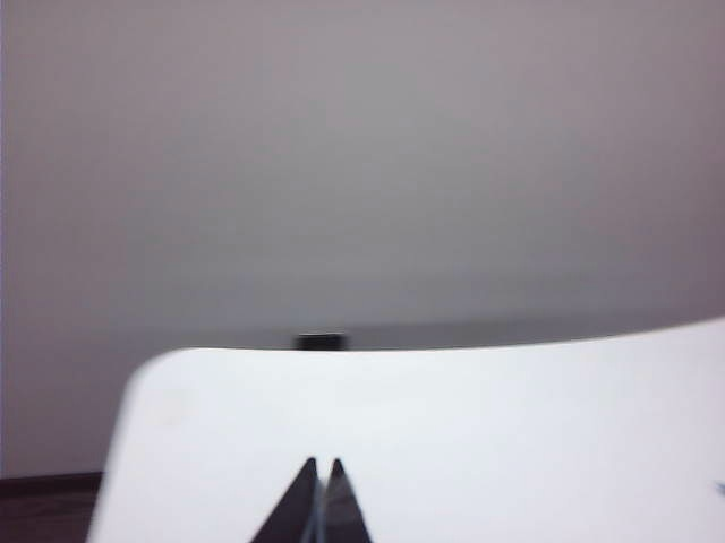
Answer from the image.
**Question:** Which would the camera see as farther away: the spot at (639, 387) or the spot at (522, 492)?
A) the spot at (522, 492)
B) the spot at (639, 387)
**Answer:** B) the spot at (639, 387)

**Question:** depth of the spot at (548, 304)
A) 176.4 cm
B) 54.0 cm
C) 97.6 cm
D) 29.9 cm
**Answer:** C) 97.6 cm

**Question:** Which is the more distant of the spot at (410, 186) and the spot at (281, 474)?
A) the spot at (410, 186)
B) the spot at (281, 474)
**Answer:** A) the spot at (410, 186)

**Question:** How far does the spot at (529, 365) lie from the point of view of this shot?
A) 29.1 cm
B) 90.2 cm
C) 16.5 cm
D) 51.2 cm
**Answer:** D) 51.2 cm

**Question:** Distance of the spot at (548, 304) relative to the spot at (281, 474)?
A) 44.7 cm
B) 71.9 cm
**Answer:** B) 71.9 cm

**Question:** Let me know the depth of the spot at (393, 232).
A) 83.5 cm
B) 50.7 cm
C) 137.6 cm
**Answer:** A) 83.5 cm

